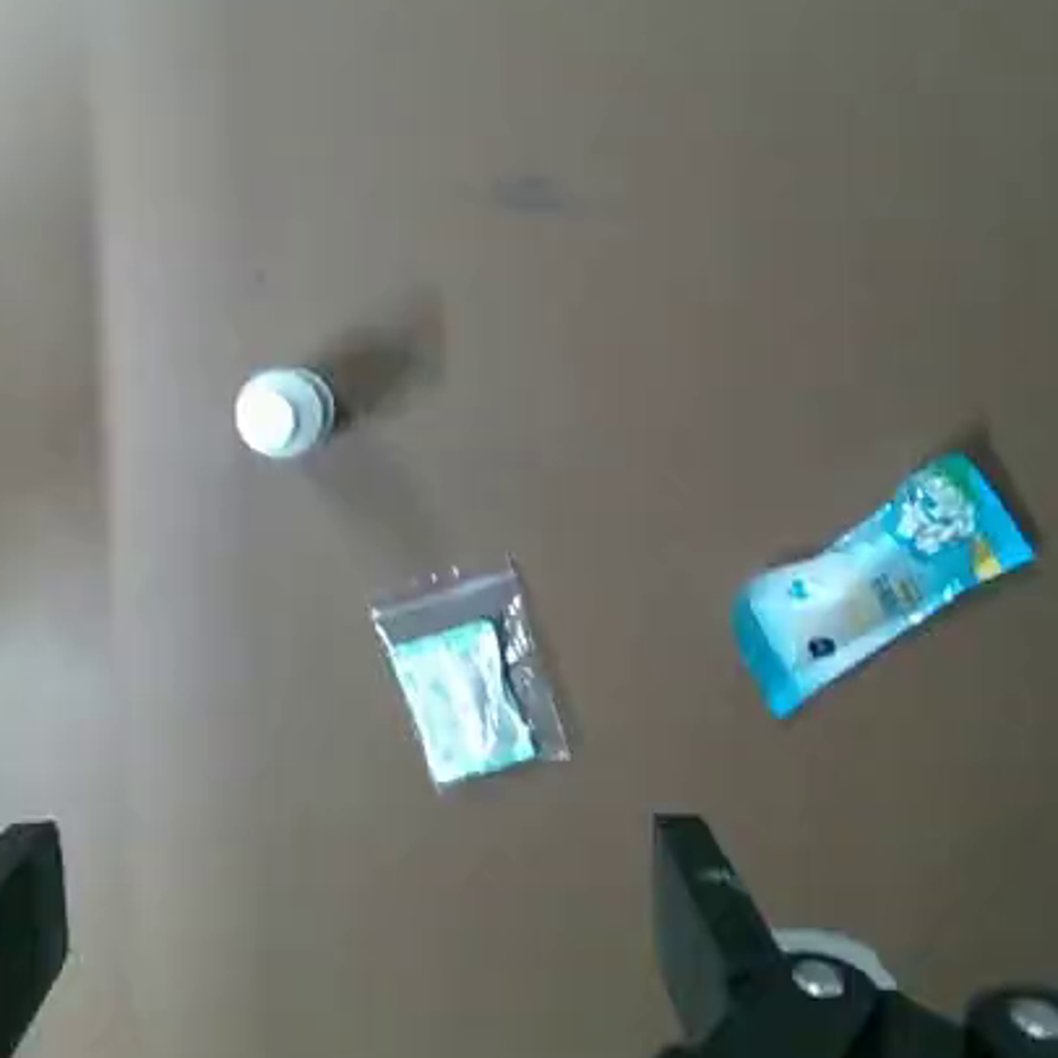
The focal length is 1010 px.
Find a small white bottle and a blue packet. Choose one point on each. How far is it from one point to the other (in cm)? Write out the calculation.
Small white bottle: pixel (287, 405), depth ~ 49.9 cm
Blue packet: pixel (814, 618), depth ~ 58.7 cm
Offset in the image plane ~ 31.8 cm
Depth offset = 58.7 - 49.9 = 8.8 cm
Total distance = sqrt(offset in the image plane**2 + depth offset**2) = sqrt(31.8**2 + 8.8**2) = 33.0 cm
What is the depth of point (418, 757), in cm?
61.6
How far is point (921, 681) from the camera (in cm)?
59.7
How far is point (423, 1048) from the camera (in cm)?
63.9
